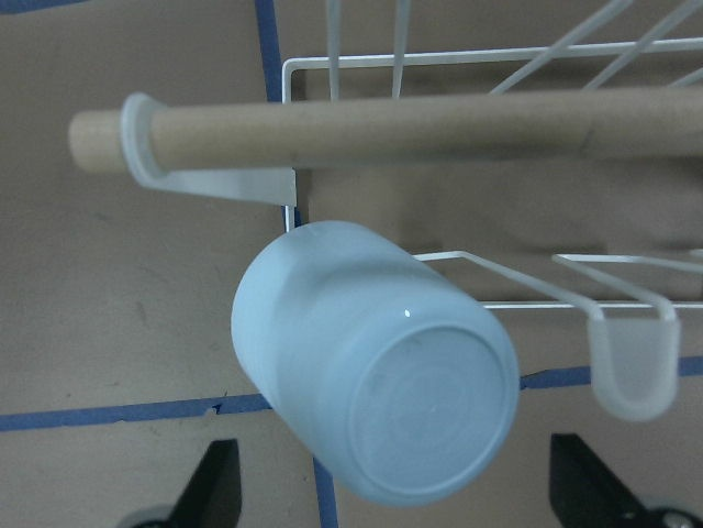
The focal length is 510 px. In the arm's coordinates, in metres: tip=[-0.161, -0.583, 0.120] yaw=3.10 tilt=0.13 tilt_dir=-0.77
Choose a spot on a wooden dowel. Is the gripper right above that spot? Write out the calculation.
Wooden dowel: pixel (439, 127)
Going straight down, the gripper lands at: (392, 451)
Gap right in the image ≈ 0.013 m
Gap up in the image ≈ 0.088 m
Image right, in the arm's axes = (cos(yaw), sin(yaw)) = (cos(3.10), sin(3.10)) = (-0.999, 0.042)
Image up, in the arm's axes = (-sin(yaw), cos(yaw)) = (-0.042, -0.999)
Move = gap right × image right + gap up × image up = 0.013 × (-0.999, 0.042) + 0.088 × (-0.042, -0.999) = (-0.017, -0.087) m
Goal = tip + move = (-0.161, -0.583) + (-0.017, -0.087) = (-0.178, -0.670) m
Distance to move = √((-0.017)² + (-0.087)²) = 0.089 m
Lined up (within 0.02 m)? 0.089 ≥ 0.02, so no
